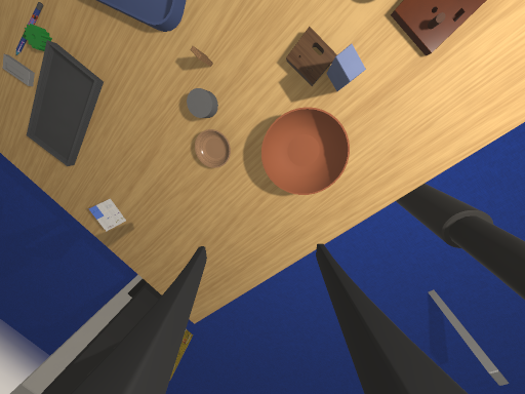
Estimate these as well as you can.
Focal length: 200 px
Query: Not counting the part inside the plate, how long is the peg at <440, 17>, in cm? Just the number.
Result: 2.1
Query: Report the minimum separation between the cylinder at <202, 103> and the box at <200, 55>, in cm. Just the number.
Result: 4.4
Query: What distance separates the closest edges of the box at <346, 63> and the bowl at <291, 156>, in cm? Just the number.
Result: 4.3
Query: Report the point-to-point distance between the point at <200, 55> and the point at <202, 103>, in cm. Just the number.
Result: 7.9
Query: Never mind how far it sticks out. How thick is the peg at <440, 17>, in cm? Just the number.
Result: 1.2
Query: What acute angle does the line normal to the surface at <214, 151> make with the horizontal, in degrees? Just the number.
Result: 90
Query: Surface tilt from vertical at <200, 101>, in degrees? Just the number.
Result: 90
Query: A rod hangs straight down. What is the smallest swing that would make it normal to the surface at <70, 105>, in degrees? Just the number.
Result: 0
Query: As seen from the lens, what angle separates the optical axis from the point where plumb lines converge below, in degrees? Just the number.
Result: 23
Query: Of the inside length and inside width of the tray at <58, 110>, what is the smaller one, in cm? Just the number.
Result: 11.8
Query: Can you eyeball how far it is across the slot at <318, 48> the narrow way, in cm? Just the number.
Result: 1.1
